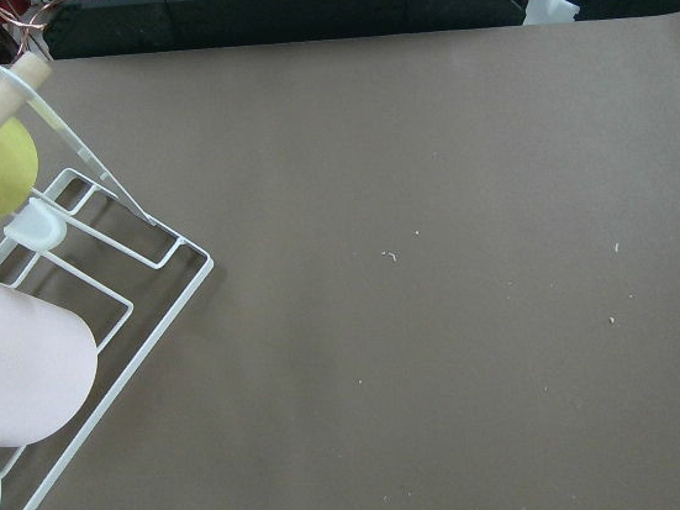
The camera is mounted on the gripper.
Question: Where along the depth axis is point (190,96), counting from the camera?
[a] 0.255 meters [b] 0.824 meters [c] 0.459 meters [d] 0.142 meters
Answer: c

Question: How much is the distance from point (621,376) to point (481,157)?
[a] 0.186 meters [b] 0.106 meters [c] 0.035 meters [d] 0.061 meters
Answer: a

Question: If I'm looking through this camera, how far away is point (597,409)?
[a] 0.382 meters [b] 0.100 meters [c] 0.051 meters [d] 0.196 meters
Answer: a

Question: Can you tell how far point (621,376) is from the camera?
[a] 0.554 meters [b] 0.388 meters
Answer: b

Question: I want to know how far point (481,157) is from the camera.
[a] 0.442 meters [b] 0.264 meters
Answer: a

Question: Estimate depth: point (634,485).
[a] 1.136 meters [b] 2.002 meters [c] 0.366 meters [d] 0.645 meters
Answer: c

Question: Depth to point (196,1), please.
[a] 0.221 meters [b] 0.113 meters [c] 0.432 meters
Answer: c

